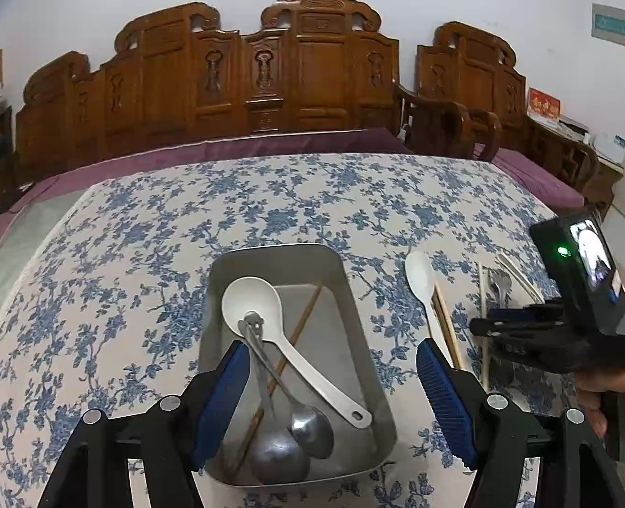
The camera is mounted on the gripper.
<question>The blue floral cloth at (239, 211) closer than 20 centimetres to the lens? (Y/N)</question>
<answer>N</answer>
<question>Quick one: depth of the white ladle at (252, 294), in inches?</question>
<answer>roughly 10.4 inches</answer>
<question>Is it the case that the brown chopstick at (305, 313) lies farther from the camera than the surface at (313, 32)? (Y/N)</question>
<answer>N</answer>
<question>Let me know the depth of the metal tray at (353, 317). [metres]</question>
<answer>roughly 0.250 metres</answer>
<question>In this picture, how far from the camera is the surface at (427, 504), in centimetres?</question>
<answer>roughly 13.9 centimetres</answer>
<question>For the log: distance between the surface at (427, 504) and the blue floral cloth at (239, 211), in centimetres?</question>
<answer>roughly 43.2 centimetres</answer>
